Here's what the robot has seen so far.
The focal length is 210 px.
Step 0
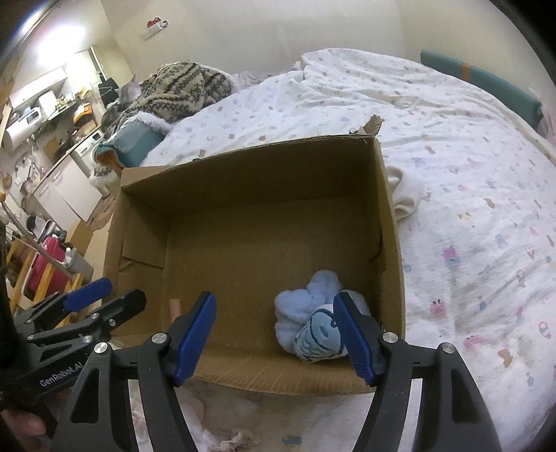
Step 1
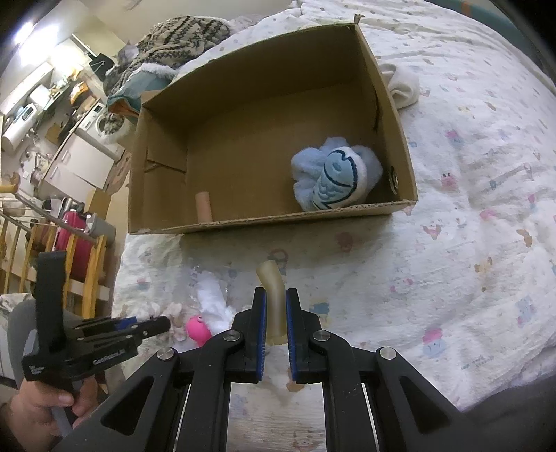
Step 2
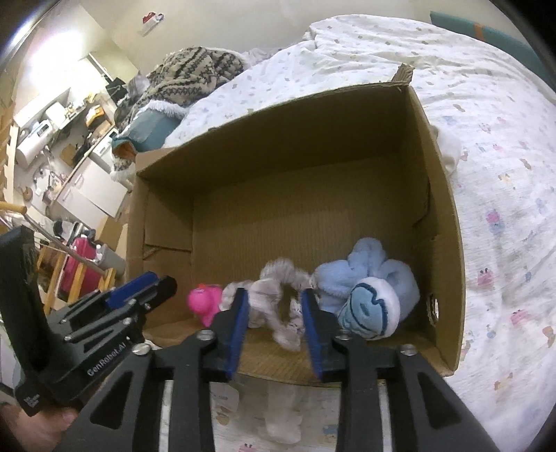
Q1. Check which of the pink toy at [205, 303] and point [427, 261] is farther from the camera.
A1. The pink toy at [205, 303].

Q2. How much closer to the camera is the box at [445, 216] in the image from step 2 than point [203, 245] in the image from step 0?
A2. 17.8 cm.

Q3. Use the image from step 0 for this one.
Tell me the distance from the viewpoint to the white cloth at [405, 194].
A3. 21.8 cm.

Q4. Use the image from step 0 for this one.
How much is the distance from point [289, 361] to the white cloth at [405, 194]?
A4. 22.3 cm.

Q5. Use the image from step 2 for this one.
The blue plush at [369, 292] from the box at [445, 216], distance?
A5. 6.8 cm.

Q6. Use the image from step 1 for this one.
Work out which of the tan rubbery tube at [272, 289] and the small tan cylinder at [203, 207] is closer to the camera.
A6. The tan rubbery tube.

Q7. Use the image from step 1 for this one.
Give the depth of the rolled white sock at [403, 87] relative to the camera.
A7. 18.5 cm.

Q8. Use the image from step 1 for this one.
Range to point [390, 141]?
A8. 14.2 cm.

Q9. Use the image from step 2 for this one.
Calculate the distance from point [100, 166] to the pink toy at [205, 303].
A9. 287.3 cm.

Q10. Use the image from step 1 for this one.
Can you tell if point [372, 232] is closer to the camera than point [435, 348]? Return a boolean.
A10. False

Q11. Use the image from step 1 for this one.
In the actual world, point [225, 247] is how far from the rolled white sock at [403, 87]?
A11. 30.8 cm.

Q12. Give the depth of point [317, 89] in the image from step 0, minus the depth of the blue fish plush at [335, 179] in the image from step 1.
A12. 48.1 cm.

